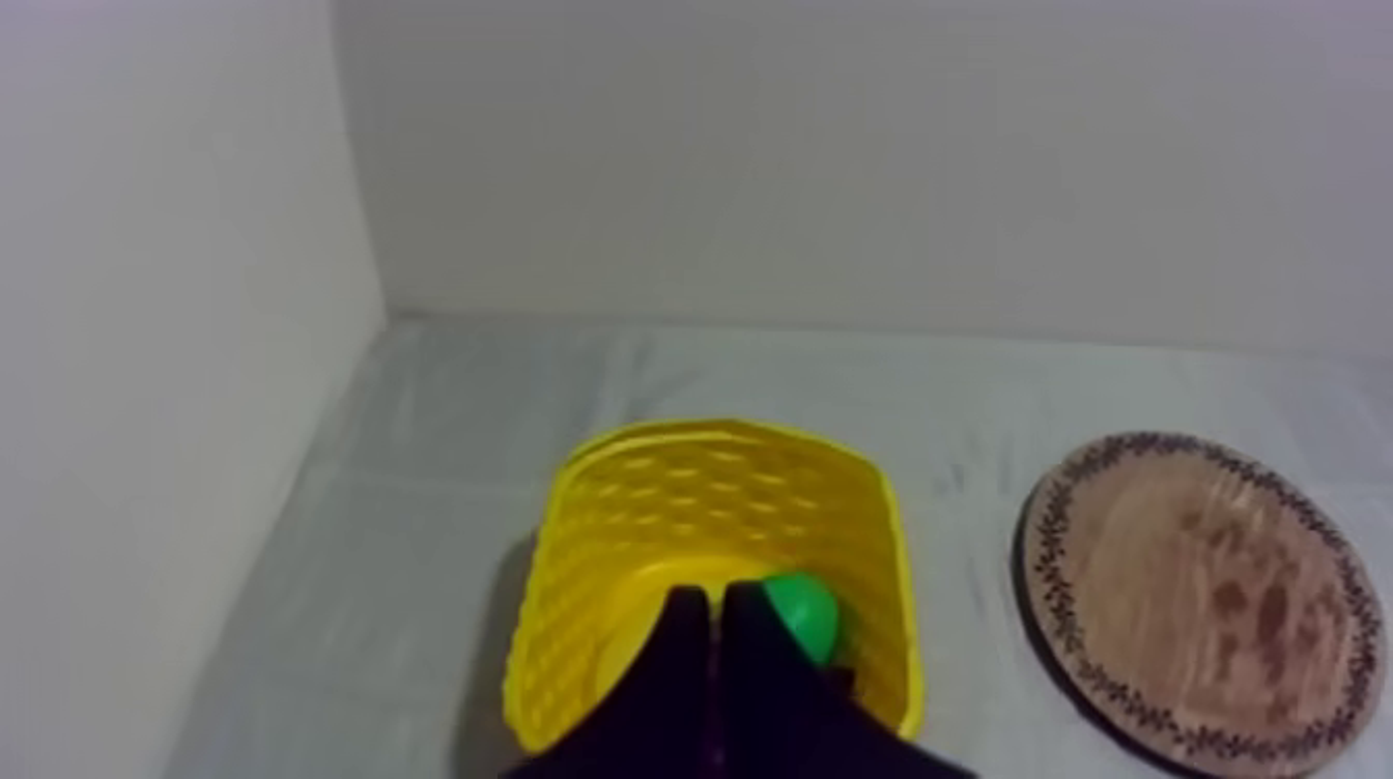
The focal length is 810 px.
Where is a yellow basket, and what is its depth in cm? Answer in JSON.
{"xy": [705, 496], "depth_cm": 48.1}
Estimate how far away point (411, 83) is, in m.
0.604
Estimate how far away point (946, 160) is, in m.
0.613
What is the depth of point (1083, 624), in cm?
45.1
